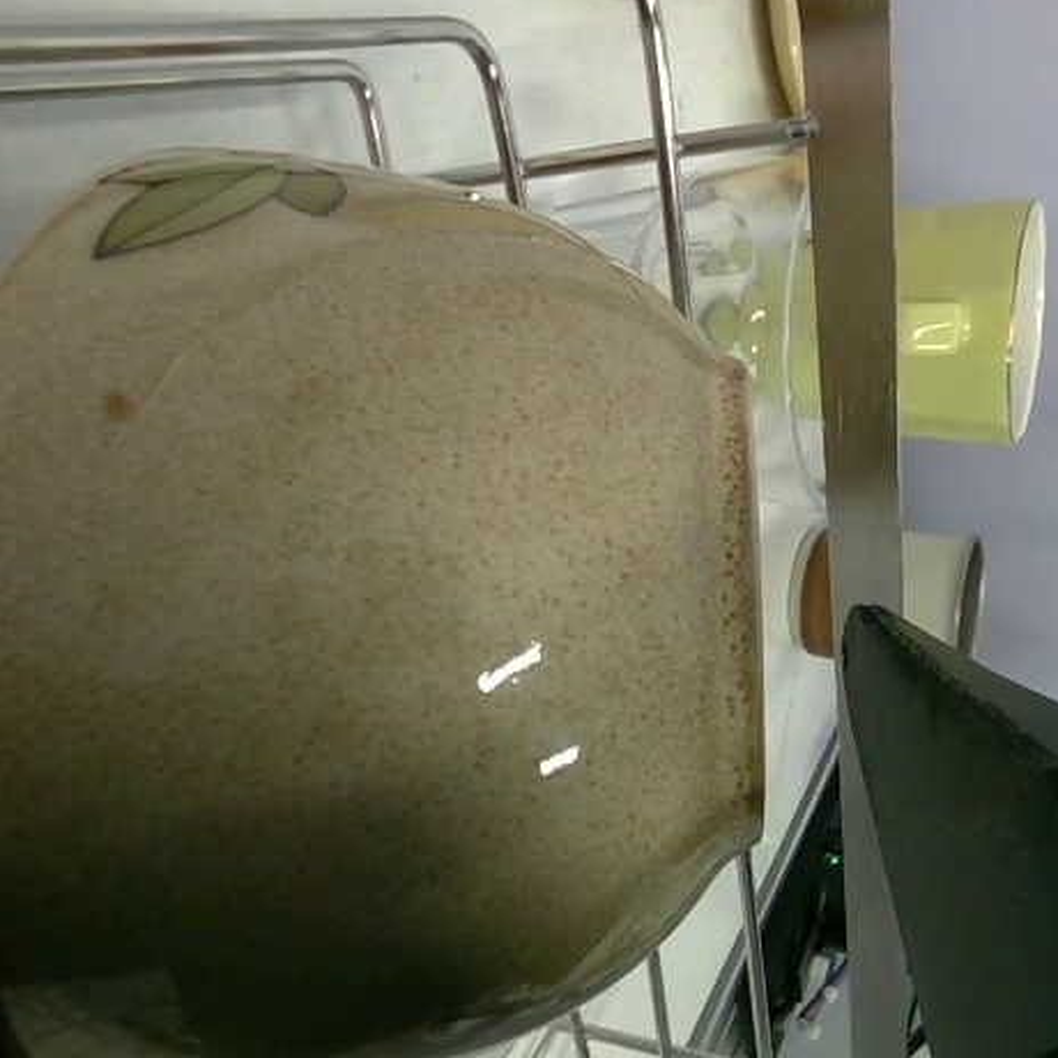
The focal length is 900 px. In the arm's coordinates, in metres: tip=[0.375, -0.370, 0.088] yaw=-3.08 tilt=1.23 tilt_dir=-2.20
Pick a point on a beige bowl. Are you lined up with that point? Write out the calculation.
Beige bowl: pixel (330, 672)
Spot straight below the gripper: (290, 583)
Error right in the image ≈ -0.078 m (measured parallel to the ground, though from here the point appears right of the landing spot)
Error up in the image ≈ 0.011 m (measured parallel to the ground, though from here the point appears below the landing spot)
Image right, in the arm's axes = (cos(yaw), sin(yaw)) = (cos(-3.08), sin(-3.08)) = (-0.998, -0.062)
Image up, in the arm's axes = (-sin(yaw), cos(yaw)) = (0.062, -0.998)
Move = error right × image right + error up × image up = -0.078 × (-0.998, -0.062) + 0.011 × (0.062, -0.998) = (0.079, -0.006) m
Target = tip + move = (0.375, -0.370) + (0.079, -0.006) = (0.454, -0.376) m
Length of the move = √(0.079² + (-0.006)²) = 0.079 m
Lined up (within 0.02 m)? 0.079 ≥ 0.02, so no
